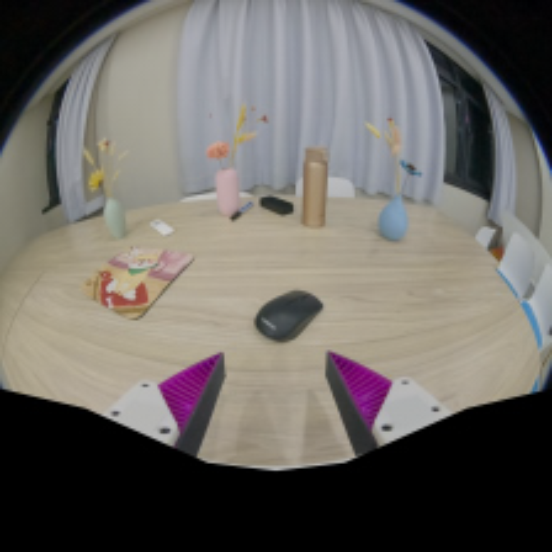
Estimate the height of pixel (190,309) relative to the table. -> approx. 0.0 centimetres
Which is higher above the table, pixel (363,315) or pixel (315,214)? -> pixel (315,214)
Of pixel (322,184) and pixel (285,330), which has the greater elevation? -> pixel (322,184)
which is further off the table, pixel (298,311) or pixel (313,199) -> pixel (313,199)
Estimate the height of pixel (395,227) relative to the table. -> approx. 4.9 centimetres
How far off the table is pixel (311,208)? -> approx. 5.7 centimetres
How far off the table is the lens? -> approx. 23.8 centimetres
